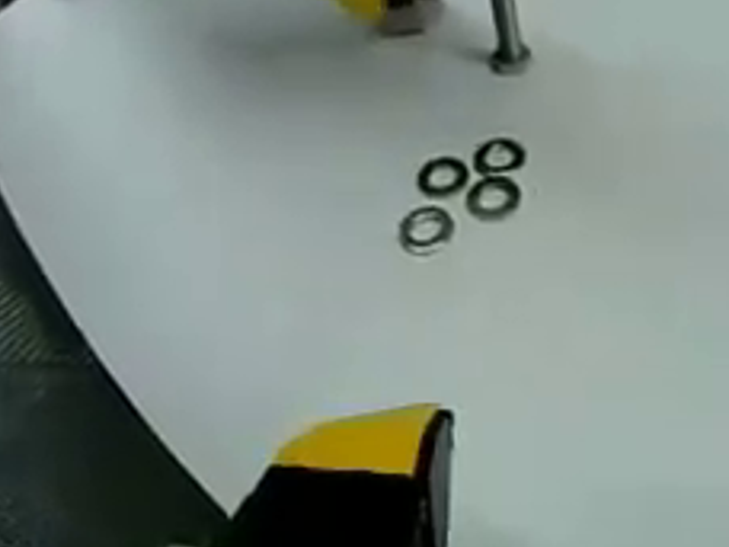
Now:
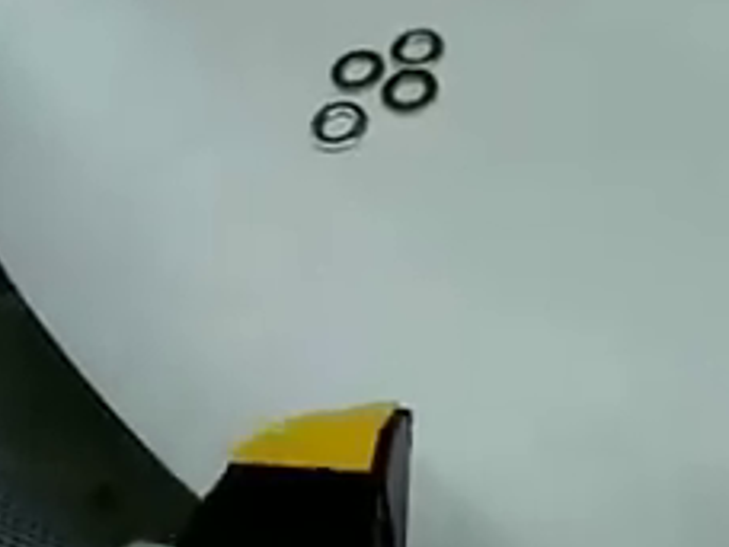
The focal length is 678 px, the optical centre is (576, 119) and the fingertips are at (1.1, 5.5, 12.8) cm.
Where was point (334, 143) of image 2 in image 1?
[421, 247]
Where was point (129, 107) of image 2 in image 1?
[215, 201]
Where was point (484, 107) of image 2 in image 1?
[564, 211]
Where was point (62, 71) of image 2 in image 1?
[146, 160]
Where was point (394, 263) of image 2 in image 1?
[477, 358]
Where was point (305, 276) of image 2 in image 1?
[390, 368]
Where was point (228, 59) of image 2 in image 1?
[314, 160]
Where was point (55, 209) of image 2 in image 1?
[139, 291]
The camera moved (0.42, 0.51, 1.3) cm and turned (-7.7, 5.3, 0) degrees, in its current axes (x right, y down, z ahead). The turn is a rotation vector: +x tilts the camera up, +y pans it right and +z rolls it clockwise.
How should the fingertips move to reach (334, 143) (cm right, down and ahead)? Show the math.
Match in image 1: (421, 247)
Lens distortion: too large to triangulate
Depth ≈ 20.5 cm
Right of the camera ≈ -7.6 cm
Down from the camera ≈ 0.8 cm
From the fingertips = (right, down, depth) - fingertips = (-7.6, 0.8, 20.5) - (1.1, 5.5, 12.8) = (-8.7, -4.7, 7.7) cm
Would closing now pinch that exact spot? no
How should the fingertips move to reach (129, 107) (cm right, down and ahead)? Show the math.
Match in image 1: (215, 201)
Lens distortion: too large to triangulate
Depth ≈ 21.7 cm
Right of the camera ≈ -17.0 cm
Down from the camera ≈ -0.5 cm
From the fingertips = (right, down, depth) - fingertips = (-17.0, -0.5, 21.7) - (1.1, 5.5, 12.8) = (-18.1, -6.0, 8.9) cm
Would closing now pinch that exact spot? no
